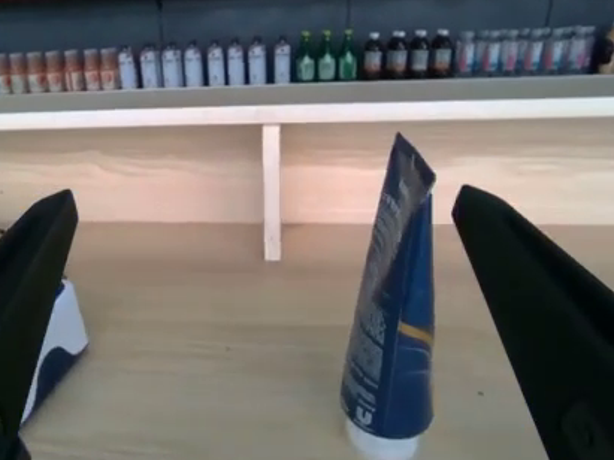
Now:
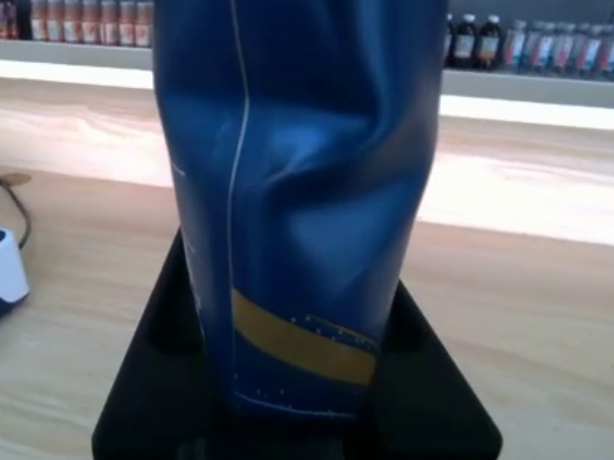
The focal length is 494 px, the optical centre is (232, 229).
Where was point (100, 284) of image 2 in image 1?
[154, 325]
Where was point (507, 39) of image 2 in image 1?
[458, 49]
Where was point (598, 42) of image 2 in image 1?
[540, 44]
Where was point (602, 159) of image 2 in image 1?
[605, 145]
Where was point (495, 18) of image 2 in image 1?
[444, 31]
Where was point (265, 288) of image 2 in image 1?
on the gripper
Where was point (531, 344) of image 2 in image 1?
hidden
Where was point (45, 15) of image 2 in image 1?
[8, 71]
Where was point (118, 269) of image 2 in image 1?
[168, 308]
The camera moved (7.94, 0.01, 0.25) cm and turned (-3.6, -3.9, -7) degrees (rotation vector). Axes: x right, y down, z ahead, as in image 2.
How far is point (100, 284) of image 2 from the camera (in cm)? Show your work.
Match in image 1: (154, 325)
Lens distortion: small
With the camera's turn undone = (154, 325) rotated by (3.6, 3.9, 7) degrees = (180, 285)
Disparity in x = 180 - 100 = 80 px
Pixels from centre = 180 - 232 = -52 px
Depth = (focal length · move right - pixels from centre · move ahead) / disparity = (494 · 7.94 - (-52) · 0.25) / 80 = (3922.36 - (-13)) / 80 = 3935.36 / 80 = 49.2 cm
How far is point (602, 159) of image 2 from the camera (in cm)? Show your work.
Match in image 1: (605, 145)
Lens distortion: small
With the camera's turn undone = (605, 145) rotated by (3.6, 3.9, 7) degrees = (675, 159)
Disparity in x = 675 - 602 = 73 px
Pixels from centre = 675 - 232 = 443 px
Depth = (focal length · move right - pixels from centre · move ahead) / disparity = (494 · 7.94 - 443 · 0.25) / 73 = (3922.36 - 110.75) / 73 = 3811.61 / 73 = 52.2 cm
